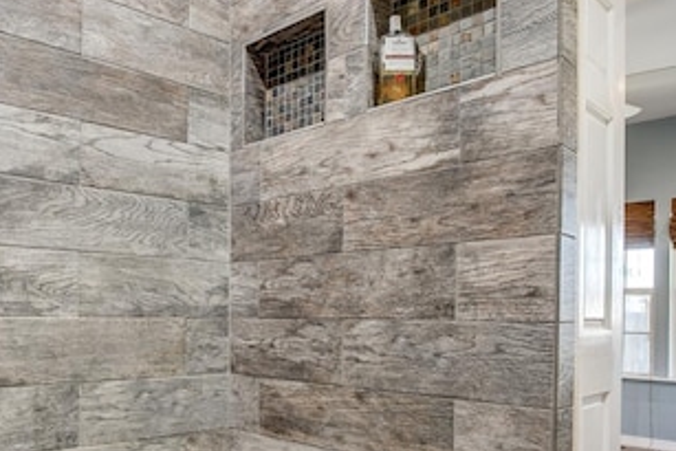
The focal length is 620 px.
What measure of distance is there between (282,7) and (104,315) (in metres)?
1.11

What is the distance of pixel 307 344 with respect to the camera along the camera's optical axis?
73.2 inches

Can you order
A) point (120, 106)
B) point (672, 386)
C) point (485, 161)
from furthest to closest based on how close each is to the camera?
point (672, 386) → point (120, 106) → point (485, 161)

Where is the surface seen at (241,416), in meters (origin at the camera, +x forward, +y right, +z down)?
(2.02, -0.33, 0.65)

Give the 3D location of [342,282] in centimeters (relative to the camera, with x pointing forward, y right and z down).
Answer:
(179, 1, 17)

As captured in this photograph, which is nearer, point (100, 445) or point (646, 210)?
point (100, 445)

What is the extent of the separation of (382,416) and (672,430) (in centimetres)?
498

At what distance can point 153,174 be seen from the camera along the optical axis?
75.7 inches

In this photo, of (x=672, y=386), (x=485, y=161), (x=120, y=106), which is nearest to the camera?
(x=485, y=161)

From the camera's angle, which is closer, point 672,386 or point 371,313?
point 371,313

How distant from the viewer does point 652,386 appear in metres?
5.76

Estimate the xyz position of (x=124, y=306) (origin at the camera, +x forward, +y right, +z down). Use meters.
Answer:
(1.80, -0.64, 0.25)

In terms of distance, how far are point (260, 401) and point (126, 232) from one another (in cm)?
69

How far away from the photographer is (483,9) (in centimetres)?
171

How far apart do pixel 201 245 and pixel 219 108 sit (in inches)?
18.6

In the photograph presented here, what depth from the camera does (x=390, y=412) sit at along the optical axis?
1.64m

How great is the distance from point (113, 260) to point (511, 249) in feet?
3.62

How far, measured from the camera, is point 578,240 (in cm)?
152

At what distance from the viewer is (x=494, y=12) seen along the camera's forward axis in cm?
169

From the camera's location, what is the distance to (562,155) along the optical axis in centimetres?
147

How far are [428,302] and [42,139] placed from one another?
1126 mm

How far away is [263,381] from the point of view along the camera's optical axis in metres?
1.96

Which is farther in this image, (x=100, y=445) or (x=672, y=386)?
(x=672, y=386)
